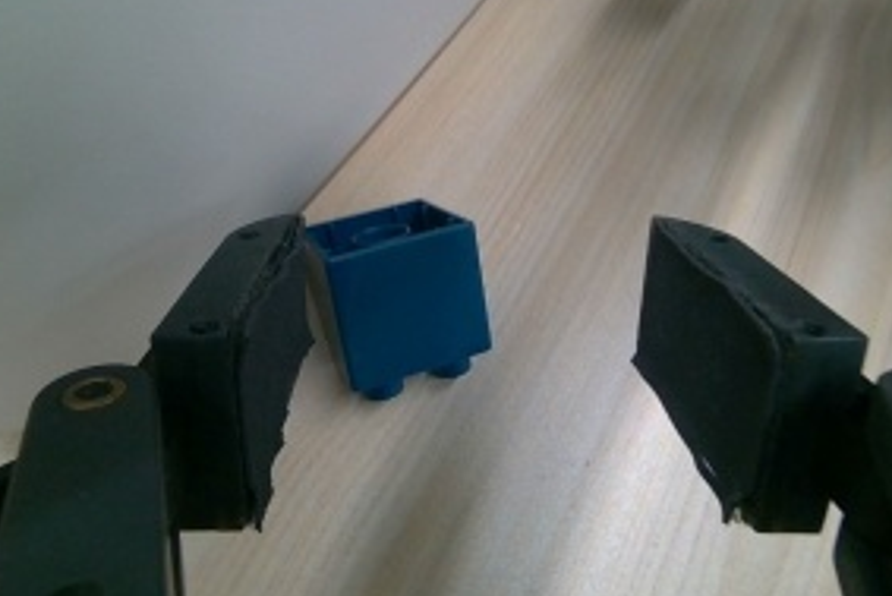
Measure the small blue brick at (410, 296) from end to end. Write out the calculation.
Actual size ≈ 3.3 cm
Edge pixels: (323, 318), (479, 279)
Apparent size = sqrt((479 - 323)^2 + (318 - 279)^2) = 161 px
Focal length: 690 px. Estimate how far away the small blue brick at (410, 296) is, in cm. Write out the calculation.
Depth = focal length * actual size / apparent size = 690 * 3.3 / 161 = 14.1 cm
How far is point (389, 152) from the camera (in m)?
0.183
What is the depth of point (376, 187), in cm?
17.7
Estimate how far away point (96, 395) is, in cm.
7.0
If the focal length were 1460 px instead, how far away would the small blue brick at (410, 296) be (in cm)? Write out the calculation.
Depth = focal length * actual size / apparent size = 1460 * 3.3 / 161 = 29.9 cm
